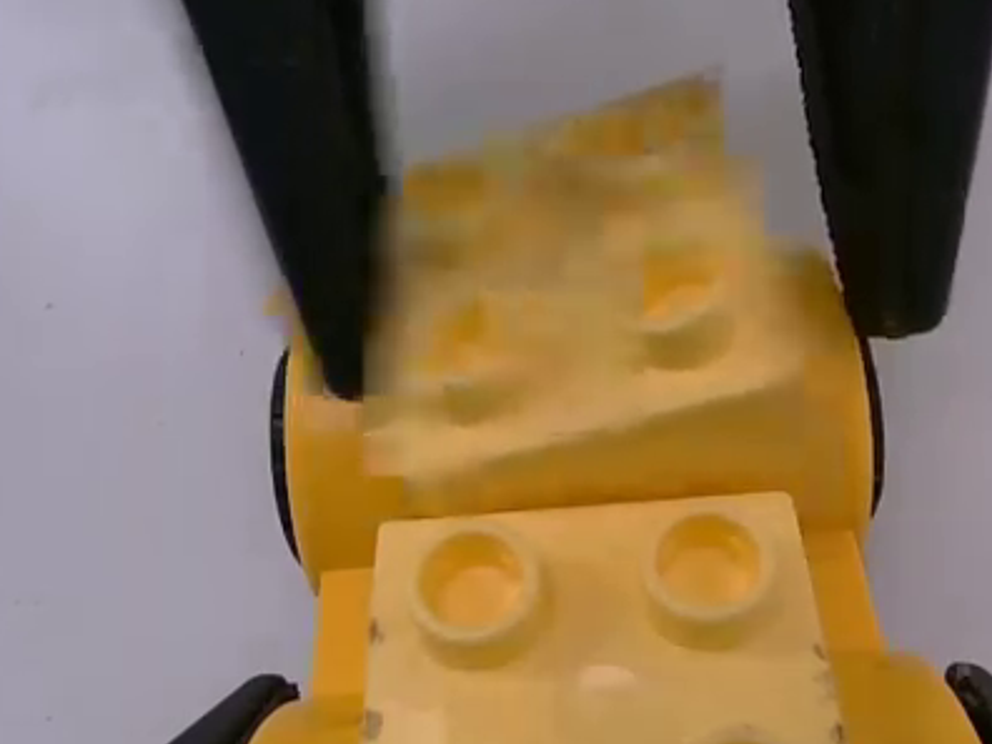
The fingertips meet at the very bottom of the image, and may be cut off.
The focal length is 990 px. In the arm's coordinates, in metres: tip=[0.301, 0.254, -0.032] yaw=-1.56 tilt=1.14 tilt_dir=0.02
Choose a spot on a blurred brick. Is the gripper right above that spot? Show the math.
Blurred brick: pixel (582, 291)
Where the gripper would land: (614, 727)
Gap right in the picture ≈ -0.001 m
Gap up in the picture ≈ 0.023 m
Picture right, in the arm's axes = (cos(yaw), sin(yaw)) = (cos(-1.56), sin(-1.56)) = (0.011, -1.000)
Picture up, in the arm's axes = (-sin(yaw), cos(yaw)) = (1.000, 0.011)
Move = gap right × picture right + gap up × picture up = -0.001 × (0.011, -1.000) + 0.023 × (1.000, 0.011) = (0.023, 0.001) m
New position = tip + move = (0.301, 0.254) + (0.023, 0.001) = (0.324, 0.255) m
Distance to move = √(0.023² + 0.001²) = 0.023 m
Lined up (within 0.02 m)? 0.023 ≥ 0.02, so no
